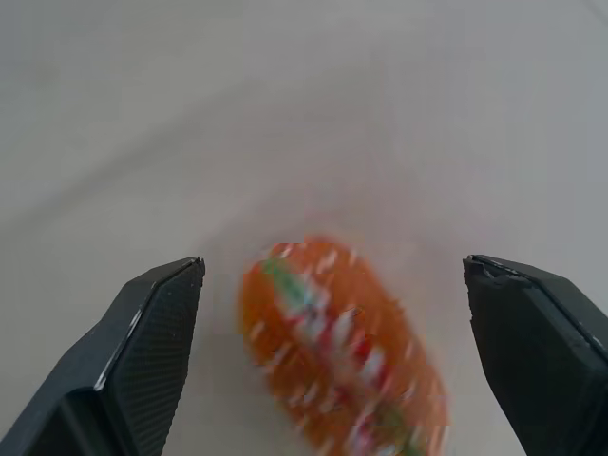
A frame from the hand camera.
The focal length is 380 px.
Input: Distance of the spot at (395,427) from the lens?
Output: 96 millimeters.
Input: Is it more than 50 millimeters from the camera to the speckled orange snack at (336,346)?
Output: Yes.
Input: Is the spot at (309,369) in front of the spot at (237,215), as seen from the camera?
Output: Yes.
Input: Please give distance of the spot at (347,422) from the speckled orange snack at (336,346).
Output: 20 millimeters.
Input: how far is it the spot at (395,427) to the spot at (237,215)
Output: 78 millimeters.
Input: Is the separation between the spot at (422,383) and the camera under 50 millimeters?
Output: No.
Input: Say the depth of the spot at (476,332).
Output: 91 millimeters.
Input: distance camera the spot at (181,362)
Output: 83 millimeters.
